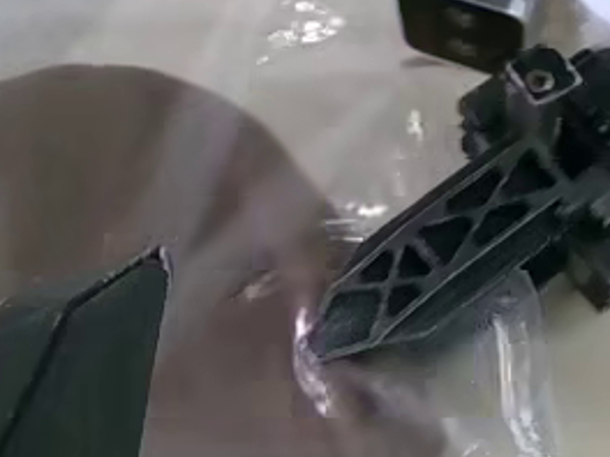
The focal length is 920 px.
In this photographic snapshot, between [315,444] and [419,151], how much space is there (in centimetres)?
10.4

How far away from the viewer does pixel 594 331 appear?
236mm

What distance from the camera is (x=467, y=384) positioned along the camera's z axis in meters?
0.23

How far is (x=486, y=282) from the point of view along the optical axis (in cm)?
22.5

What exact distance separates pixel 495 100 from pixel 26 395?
18.6 cm

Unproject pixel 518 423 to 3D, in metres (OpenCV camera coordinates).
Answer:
(0.052, 0.048, 0.218)

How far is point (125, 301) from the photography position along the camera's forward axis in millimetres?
91

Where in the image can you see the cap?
[5,255]

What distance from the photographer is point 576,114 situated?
21.7 centimetres

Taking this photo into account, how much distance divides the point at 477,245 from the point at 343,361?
4.4 cm

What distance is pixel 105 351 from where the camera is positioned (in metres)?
0.08

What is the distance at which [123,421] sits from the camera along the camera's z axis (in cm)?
8.7

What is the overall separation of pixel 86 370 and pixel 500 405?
161mm

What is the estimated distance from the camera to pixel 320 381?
224mm

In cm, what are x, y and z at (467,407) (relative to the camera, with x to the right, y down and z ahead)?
(4.0, 4.4, 22.1)
